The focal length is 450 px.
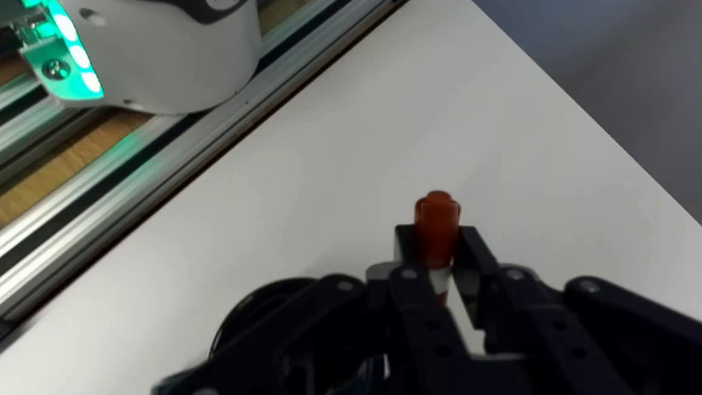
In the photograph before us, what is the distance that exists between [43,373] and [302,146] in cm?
24.6

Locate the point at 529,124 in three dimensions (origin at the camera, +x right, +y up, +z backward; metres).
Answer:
(0.192, 0.078, -0.481)

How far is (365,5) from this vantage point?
421 millimetres

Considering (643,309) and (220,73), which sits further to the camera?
(220,73)

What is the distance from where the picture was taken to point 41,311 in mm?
299

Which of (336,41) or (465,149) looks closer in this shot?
(336,41)

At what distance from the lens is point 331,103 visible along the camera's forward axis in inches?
16.23

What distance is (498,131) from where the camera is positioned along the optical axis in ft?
1.52

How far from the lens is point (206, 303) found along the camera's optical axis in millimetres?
331

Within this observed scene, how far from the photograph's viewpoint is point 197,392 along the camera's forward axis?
0.272 ft

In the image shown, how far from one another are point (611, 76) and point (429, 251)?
3.943 ft

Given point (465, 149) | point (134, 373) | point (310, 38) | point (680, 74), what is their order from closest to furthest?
point (134, 373), point (310, 38), point (465, 149), point (680, 74)

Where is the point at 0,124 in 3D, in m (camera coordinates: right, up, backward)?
(-0.225, 0.047, -0.290)

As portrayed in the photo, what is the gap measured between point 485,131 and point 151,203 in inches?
12.63

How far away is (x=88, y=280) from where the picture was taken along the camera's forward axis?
0.31 meters

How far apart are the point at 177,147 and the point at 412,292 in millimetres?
255

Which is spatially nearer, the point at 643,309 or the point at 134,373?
the point at 643,309

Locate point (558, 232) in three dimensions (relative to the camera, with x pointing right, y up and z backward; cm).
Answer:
(21.0, -3.6, -45.3)

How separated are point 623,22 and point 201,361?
113.8cm

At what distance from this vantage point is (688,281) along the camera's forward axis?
490mm

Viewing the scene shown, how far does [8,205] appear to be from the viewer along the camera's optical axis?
30.9 centimetres

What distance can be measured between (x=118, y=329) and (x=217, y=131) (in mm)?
157

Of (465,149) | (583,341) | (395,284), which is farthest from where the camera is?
(465,149)
